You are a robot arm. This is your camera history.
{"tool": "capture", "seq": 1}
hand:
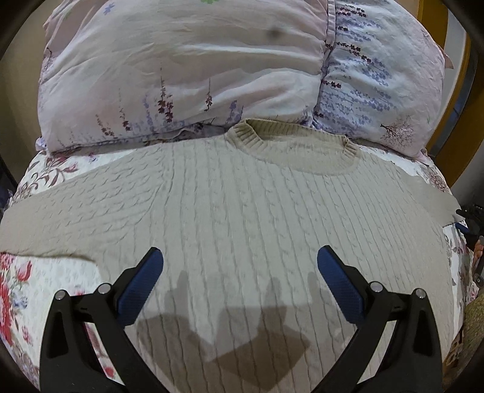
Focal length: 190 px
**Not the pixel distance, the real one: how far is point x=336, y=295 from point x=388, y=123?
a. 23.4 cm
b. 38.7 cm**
b

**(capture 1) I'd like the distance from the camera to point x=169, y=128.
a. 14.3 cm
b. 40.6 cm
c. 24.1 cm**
c

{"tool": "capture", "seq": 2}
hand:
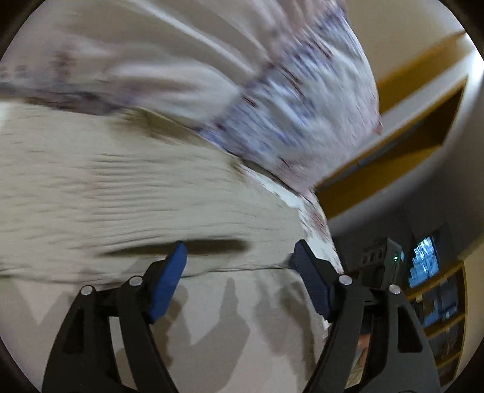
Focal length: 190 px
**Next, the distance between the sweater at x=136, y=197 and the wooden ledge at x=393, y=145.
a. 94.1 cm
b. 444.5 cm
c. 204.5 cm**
c

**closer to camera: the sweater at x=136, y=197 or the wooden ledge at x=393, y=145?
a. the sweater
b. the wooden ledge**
a

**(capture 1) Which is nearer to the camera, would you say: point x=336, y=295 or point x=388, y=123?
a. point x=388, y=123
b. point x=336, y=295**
b

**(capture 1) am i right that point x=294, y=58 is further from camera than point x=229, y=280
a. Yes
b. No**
a

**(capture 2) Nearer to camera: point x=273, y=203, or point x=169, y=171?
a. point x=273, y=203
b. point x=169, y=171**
b

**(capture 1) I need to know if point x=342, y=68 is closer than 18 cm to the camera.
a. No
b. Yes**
a

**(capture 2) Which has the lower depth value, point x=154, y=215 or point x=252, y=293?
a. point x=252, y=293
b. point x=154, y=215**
b

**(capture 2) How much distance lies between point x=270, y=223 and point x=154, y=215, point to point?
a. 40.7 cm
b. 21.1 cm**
b

